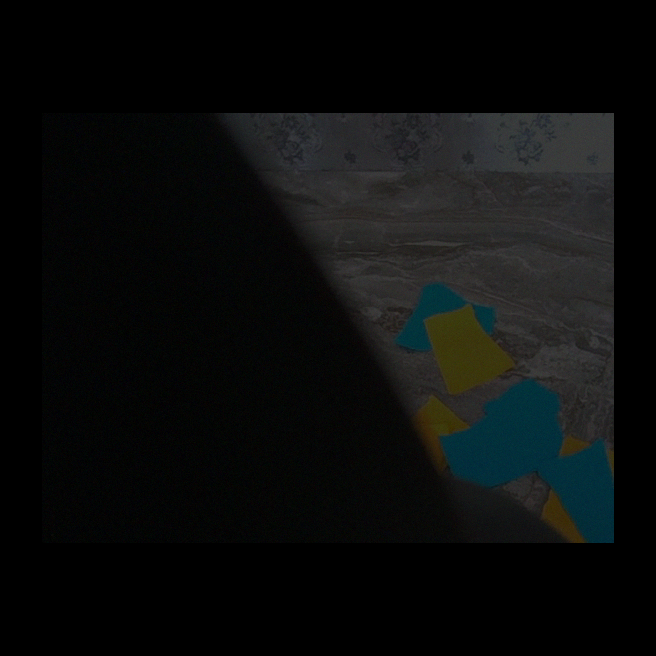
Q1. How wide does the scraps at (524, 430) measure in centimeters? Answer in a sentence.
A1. The width of the scraps at (524, 430) is 5.3 centimeters.

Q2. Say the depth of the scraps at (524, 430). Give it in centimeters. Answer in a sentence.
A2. From the viewpoint of this photo, the scraps at (524, 430) is 31.4 centimeters away.

